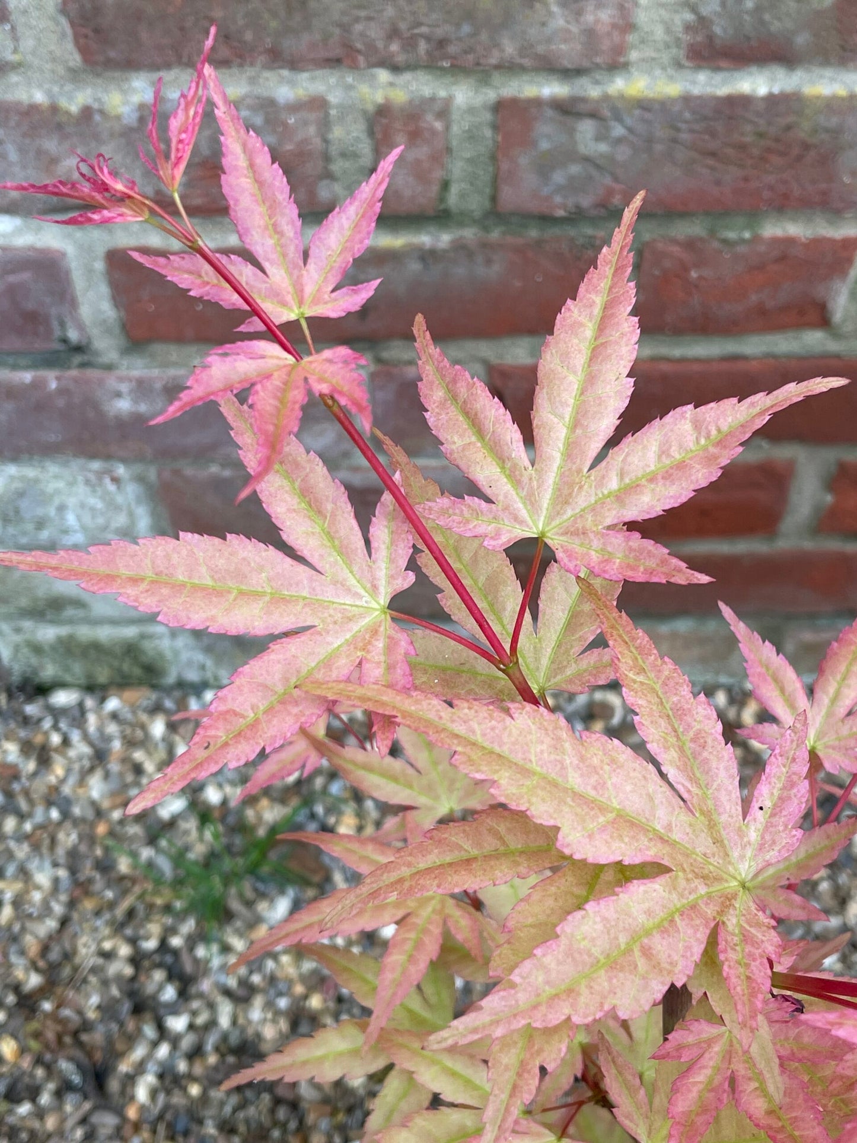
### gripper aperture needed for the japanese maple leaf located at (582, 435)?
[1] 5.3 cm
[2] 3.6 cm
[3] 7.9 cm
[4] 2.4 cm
3

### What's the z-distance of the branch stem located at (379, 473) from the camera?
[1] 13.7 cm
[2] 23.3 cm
2

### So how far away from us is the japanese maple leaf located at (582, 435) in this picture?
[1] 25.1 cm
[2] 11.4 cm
1

